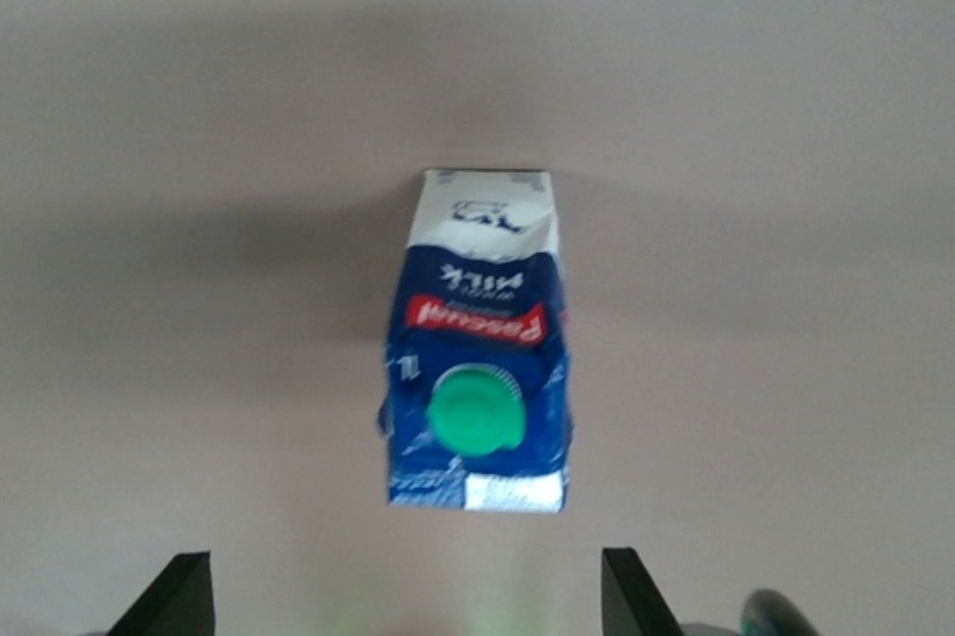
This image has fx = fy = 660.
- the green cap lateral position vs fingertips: right by 2.0 cm
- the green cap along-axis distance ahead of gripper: 7.5 cm
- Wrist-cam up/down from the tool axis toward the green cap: up
